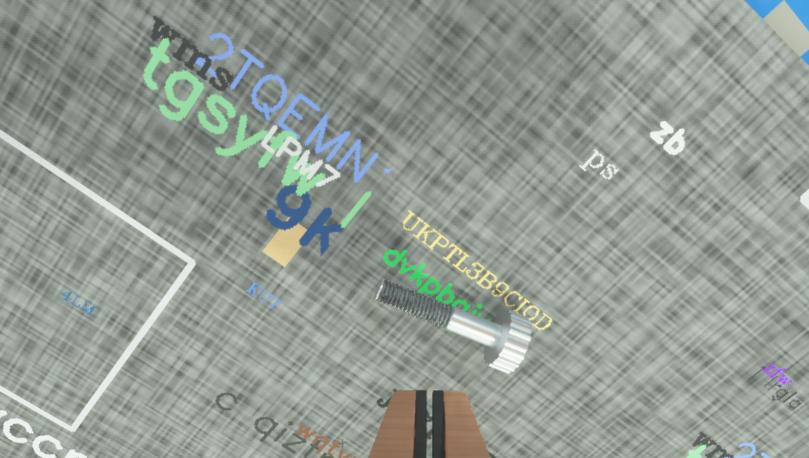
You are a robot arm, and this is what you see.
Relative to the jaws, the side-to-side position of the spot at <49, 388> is ten centimetres left.
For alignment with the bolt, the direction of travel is right.
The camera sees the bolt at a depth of thirteen centimetres.
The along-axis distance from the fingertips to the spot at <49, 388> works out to three centimetres.
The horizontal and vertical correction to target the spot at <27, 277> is ten centimetres left and one centimetre up.
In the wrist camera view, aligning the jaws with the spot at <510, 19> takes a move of two centimetres right and seven centimetres up.
